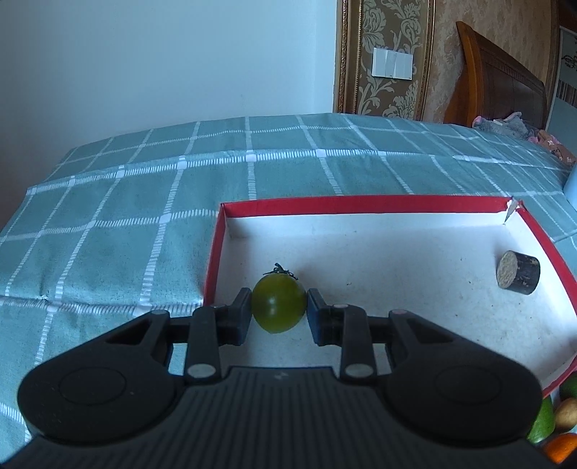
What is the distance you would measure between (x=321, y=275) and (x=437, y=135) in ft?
1.394

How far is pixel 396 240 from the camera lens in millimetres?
214

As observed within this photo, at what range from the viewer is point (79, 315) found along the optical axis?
155 mm

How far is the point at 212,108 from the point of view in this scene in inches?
24.87

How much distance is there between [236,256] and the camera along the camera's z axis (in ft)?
0.666

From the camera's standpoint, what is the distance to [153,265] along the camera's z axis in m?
0.198

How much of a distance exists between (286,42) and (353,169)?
495 millimetres

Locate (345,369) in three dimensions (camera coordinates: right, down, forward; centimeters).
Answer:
(1.7, 3.7, 6.2)

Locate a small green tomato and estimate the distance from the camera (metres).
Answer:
(278,303), 0.133 metres

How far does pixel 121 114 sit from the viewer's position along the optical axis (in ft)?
1.770

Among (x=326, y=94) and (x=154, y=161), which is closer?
(x=154, y=161)

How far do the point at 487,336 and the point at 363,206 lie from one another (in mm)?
147

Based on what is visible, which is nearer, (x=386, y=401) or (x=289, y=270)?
(x=386, y=401)

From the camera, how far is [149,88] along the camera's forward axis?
53.2cm

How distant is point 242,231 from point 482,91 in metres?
1.141

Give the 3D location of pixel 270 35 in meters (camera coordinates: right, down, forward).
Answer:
(-0.025, -0.488, 0.556)

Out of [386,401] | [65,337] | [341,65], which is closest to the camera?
[386,401]

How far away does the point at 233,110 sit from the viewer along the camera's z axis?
656 millimetres
